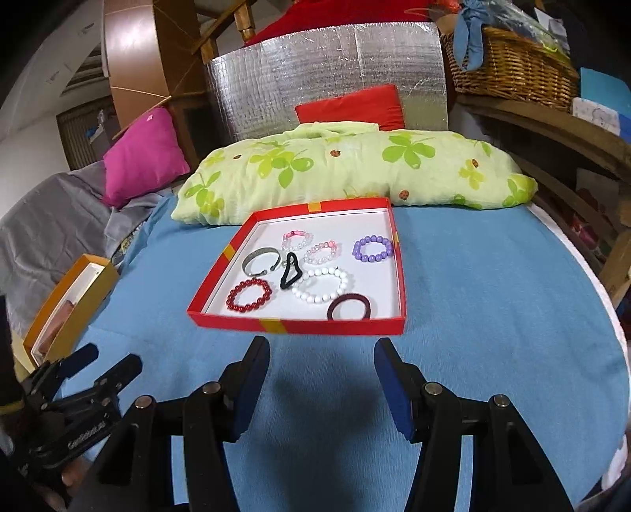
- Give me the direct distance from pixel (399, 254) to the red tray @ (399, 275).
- approx 3.0 centimetres
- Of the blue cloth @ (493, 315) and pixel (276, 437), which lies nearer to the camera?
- Looks like pixel (276, 437).
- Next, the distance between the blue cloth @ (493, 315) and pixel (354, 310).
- Around 16.8 centimetres, point to point.
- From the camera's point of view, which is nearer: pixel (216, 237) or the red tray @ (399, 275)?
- The red tray @ (399, 275) is nearer.
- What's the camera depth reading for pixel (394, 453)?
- The camera is 15.4 centimetres from pixel (394, 453).
